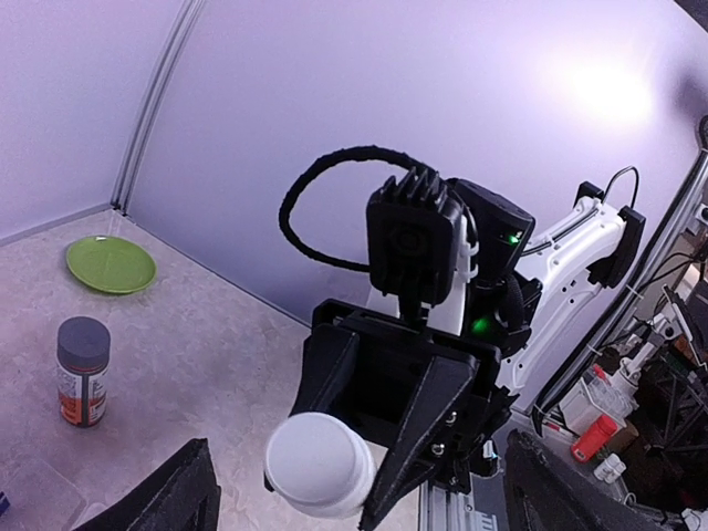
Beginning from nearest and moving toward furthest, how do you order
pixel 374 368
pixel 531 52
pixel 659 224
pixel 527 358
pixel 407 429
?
pixel 407 429
pixel 374 368
pixel 527 358
pixel 531 52
pixel 659 224

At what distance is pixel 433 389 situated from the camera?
0.153 m

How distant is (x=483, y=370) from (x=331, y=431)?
0.100 m

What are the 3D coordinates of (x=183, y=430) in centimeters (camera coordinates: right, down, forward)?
(-18.9, 18.1, 37.6)

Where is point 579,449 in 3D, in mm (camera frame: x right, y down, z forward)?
(485, 397, 686)

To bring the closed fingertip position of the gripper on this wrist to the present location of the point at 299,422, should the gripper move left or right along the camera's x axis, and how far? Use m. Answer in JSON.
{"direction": "left", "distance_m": 0.018}

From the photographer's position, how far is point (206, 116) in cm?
68.1

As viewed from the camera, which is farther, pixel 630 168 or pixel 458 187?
pixel 630 168

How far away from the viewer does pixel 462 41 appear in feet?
1.876

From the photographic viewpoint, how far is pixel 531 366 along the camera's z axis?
1.552 feet

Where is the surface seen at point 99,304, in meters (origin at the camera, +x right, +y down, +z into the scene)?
(-0.354, 0.054, 0.460)

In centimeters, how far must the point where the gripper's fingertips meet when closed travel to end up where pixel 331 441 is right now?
1.3

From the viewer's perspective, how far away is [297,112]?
655 millimetres

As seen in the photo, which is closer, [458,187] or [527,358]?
[458,187]

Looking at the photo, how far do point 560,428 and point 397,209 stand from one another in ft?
2.879

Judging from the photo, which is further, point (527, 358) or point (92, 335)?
point (527, 358)

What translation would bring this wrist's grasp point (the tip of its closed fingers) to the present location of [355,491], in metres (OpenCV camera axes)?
(-0.001, 0.014, 0.005)

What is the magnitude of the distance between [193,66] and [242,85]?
0.123 metres

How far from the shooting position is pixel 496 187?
2.109 ft

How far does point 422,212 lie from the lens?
13.8cm

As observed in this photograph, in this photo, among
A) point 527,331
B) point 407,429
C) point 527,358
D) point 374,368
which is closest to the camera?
point 407,429

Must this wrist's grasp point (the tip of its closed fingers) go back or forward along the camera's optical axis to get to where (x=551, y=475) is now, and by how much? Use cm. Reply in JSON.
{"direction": "back", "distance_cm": 2.6}

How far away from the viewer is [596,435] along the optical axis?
2.184ft

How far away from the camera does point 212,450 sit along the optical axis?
374 millimetres

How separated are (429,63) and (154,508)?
0.682m

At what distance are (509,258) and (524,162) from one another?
1.519 ft

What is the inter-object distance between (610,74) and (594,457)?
0.792 meters
